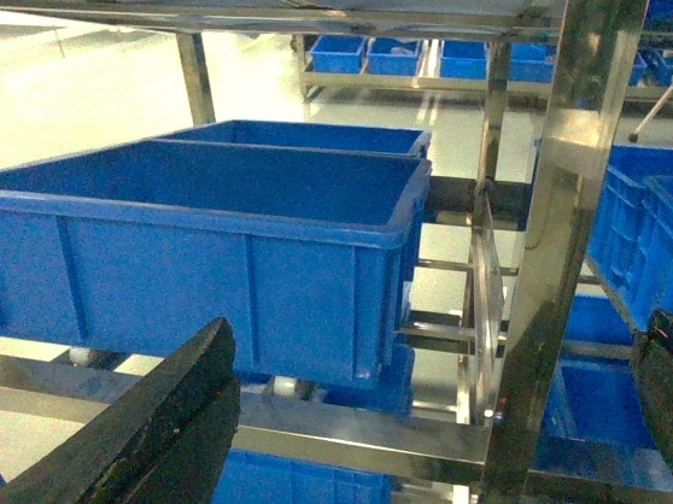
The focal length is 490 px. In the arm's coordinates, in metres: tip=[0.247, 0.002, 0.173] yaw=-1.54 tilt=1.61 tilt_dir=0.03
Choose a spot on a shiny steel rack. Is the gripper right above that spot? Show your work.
Shiny steel rack: at (363, 433)
Going straight down, the gripper lands: below the picture
Gap right in the picture ≈ -0.038 m
Gap up in the picture ≈ 0.223 m
Picture right, in the arm's axes = (cos(yaw), sin(yaw)) = (cos(-1.54), sin(-1.54)) = (0.031, -1.000)
Picture up, in the arm's axes = (-sin(yaw), cos(yaw)) = (1.000, 0.031)
Move = gap right × picture right + gap up × picture up = -0.038 × (0.031, -1.000) + 0.223 × (1.000, 0.031) = (0.222, 0.045) m
Target = tip + move = (0.247, 0.002) + (0.222, 0.045) = (0.469, 0.047) m
Length of the move = √(0.222² + 0.045²) = 0.227 m
Lined up (within 0.02 m)? 0.227 ≥ 0.02, so no
